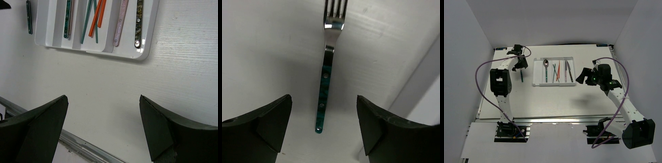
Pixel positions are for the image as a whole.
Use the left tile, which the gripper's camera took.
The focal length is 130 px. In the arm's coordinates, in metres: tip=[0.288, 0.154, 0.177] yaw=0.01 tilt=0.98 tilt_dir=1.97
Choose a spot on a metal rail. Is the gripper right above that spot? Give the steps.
Metal rail: pixel (78, 144)
Spot straight below the gripper: (143, 90)
Gap right in the image ≈ -0.195 m
Gap up in the image ≈ -0.169 m
Image right, in the arm's axes = (cos(yaw), sin(yaw)) = (cos(0.01), sin(0.01)) = (1.000, 0.010)
Image up, in the arm's axes = (-sin(yaw), cos(yaw)) = (-0.010, 1.000)
Move = gap right × image right + gap up × image up = -0.195 × (1.000, 0.010) + (-0.169) × (-0.010, 1.000) = (-0.193, -0.171) m
Target = tip + move = (0.288, 0.154) + (-0.193, -0.171) = (0.095, -0.017) m
Length of the move = √((-0.193)² + (-0.171)²) = 0.258 m
Lined up (within 0.02 m)? 0.258 ≥ 0.02, so no
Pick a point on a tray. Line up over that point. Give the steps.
Tray: pixel (146, 47)
Spot straight below the gripper: (143, 90)
Gap right in the image ≈ 0.013 m
Gap up in the image ≈ 0.088 m
Image right, in the arm's axes = (cos(yaw), sin(yaw)) = (cos(0.01), sin(0.01)) = (1.000, 0.010)
Image up, in the arm's axes = (-sin(yaw), cos(yaw)) = (-0.010, 1.000)
Move = gap right × image right + gap up × image up = 0.013 × (1.000, 0.010) + 0.088 × (-0.010, 1.000) = (0.012, 0.088) m
Target = tip + move = (0.288, 0.154) + (0.012, 0.088) = (0.300, 0.242) m
Length of the move = √(0.012² + 0.088²) = 0.089 m
Already lined up (within 0.02 m)? 0.089 ≥ 0.02, so no
